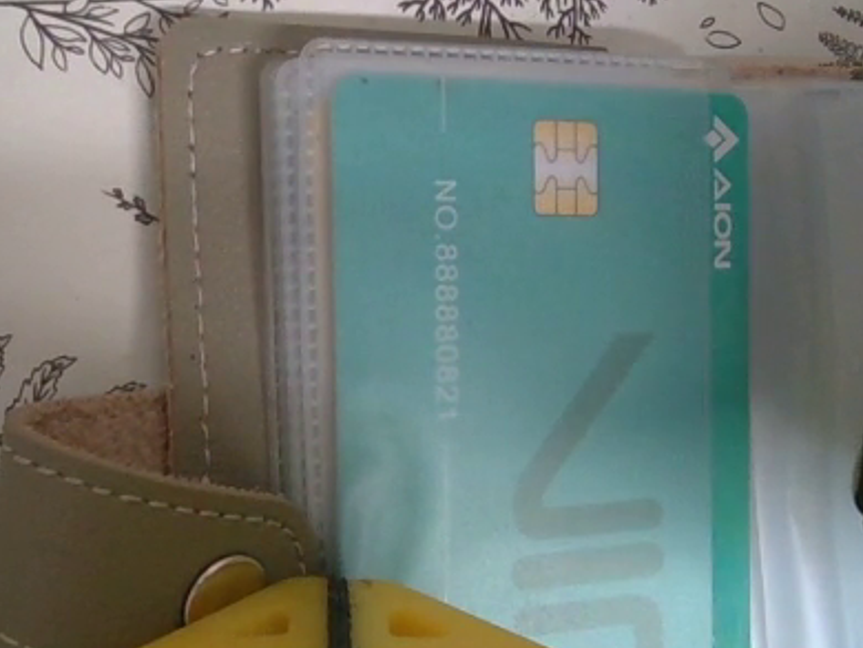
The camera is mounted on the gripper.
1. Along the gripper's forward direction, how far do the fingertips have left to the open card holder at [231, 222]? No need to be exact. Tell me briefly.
2 centimetres more.
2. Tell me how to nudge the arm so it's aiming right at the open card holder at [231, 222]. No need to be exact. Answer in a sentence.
That's 1 centimetre left and 4 centimetres up.
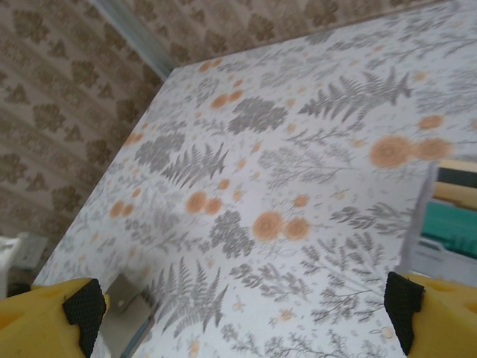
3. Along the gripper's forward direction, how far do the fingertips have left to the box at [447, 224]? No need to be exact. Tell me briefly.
12 centimetres more.
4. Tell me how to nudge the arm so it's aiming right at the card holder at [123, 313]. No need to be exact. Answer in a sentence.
That's 16 centimetres left and 26 centimetres down.
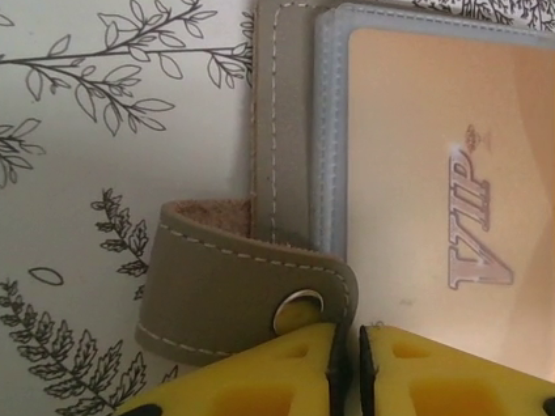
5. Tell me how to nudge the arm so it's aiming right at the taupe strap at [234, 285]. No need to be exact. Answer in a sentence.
That's 2 centimetres left and 2 centimetres up.
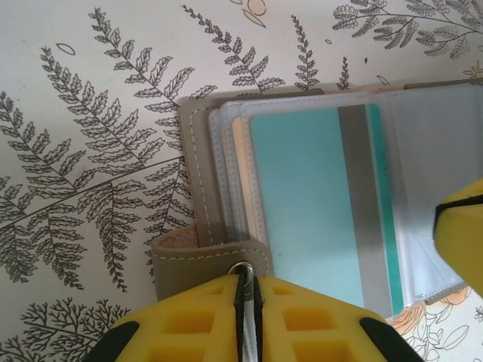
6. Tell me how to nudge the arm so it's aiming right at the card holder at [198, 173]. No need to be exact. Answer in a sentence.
That's 2 centimetres left and 3 centimetres up.
